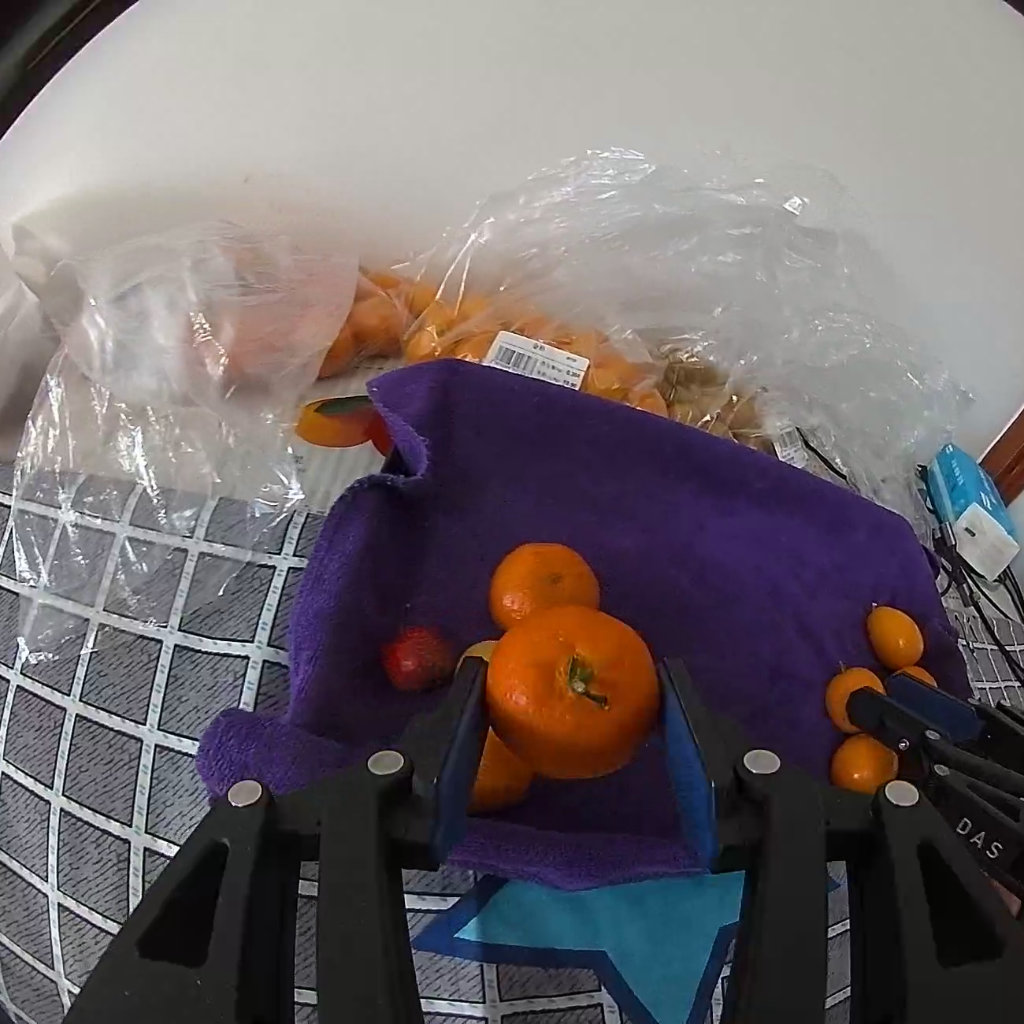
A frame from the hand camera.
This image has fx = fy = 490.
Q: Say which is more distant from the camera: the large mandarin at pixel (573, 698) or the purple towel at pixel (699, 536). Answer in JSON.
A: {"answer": "purple towel"}
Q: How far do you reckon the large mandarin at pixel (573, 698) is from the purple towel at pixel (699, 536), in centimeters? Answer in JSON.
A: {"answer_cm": 16.8}
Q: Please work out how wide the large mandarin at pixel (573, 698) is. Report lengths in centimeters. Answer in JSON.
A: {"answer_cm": 4.0}
